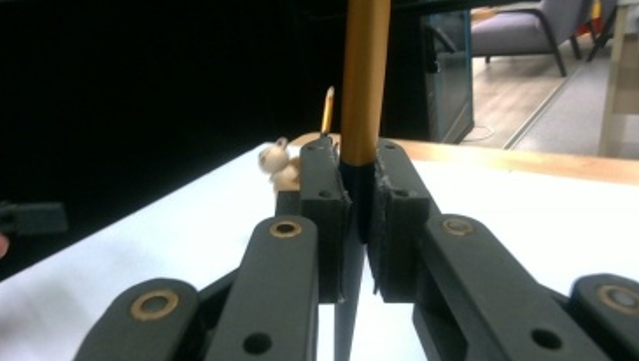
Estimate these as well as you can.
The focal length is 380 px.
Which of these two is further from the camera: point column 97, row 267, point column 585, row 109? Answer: Point column 585, row 109
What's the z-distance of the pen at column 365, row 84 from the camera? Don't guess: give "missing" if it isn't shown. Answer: 88 millimetres
